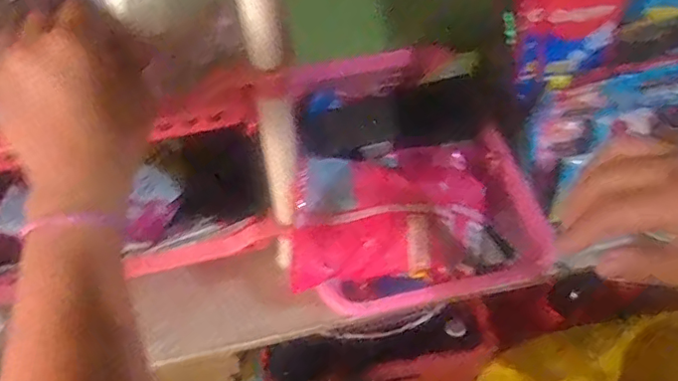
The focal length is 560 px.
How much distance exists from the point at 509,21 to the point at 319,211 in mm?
281

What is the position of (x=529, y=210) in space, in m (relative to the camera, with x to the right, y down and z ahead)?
(0.184, 0.019, 0.548)

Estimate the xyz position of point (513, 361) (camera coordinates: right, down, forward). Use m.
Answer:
(0.220, 0.216, 0.711)

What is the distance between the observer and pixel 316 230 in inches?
19.00

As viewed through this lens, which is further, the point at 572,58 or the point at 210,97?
the point at 572,58

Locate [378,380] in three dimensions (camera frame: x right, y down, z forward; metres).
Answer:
(0.058, 0.282, 0.828)

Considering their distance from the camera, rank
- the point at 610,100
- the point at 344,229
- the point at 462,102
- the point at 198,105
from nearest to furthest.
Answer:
the point at 198,105 → the point at 344,229 → the point at 610,100 → the point at 462,102

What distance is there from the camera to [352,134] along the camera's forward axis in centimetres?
64.3

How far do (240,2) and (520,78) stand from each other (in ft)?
1.154

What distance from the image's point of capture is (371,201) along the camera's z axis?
0.494m

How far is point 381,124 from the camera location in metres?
0.640

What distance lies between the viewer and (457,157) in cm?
58.3

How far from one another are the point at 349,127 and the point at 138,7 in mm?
332

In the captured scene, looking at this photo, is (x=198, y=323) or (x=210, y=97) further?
(x=198, y=323)

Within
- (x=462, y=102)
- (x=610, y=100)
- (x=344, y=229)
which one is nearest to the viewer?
(x=344, y=229)

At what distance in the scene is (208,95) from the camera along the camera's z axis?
15.39 inches

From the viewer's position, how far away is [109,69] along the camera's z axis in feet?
0.968

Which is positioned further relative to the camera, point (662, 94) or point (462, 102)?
point (462, 102)

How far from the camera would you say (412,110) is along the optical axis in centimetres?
63.9

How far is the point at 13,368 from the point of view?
0.242m

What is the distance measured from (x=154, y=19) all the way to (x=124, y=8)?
0.062ft

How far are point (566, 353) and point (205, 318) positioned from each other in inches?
17.73

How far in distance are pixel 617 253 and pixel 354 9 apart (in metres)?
0.443
